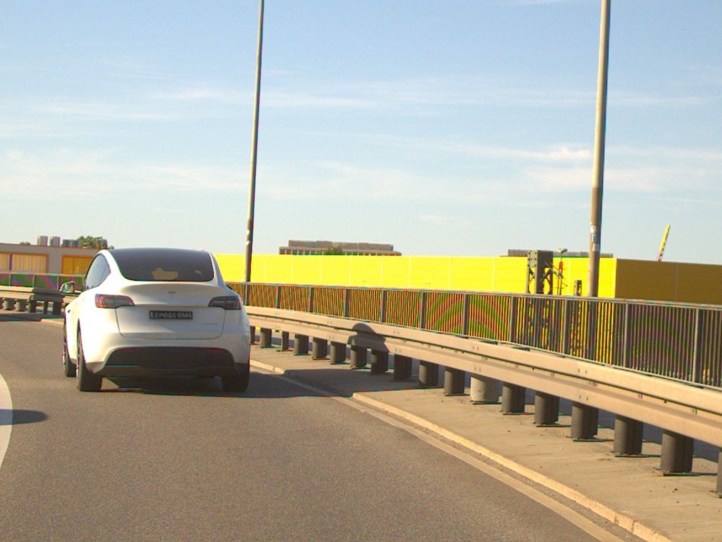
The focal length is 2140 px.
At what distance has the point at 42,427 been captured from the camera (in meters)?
17.9

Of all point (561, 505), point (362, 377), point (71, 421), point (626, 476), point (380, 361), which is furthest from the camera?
point (380, 361)

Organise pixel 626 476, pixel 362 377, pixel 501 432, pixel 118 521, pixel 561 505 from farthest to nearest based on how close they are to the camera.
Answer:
pixel 362 377 → pixel 501 432 → pixel 626 476 → pixel 561 505 → pixel 118 521

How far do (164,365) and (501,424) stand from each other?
5.84 m

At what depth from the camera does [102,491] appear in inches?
528

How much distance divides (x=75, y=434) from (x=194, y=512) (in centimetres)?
521

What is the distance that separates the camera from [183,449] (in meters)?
16.3

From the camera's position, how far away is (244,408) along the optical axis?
20.5 meters

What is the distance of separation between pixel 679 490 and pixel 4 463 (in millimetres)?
4833

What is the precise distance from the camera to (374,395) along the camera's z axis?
879 inches

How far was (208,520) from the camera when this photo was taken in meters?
12.0

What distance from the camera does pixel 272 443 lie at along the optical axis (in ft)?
55.6

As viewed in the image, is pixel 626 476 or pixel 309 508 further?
pixel 626 476

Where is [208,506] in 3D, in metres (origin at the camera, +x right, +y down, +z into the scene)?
(-0.91, 1.39, 12.70)

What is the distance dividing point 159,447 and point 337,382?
8348mm

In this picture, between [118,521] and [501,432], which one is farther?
[501,432]

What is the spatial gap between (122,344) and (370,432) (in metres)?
5.31

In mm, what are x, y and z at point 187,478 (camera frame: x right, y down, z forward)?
(-1169, 1389, 14384)

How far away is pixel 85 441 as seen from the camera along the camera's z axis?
16796 millimetres

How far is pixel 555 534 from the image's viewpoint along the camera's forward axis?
11515 millimetres

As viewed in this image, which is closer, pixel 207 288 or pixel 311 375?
pixel 207 288

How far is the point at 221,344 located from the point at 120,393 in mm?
1256

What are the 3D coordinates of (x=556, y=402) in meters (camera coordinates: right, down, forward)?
(1.67, 1.11, 18.22)
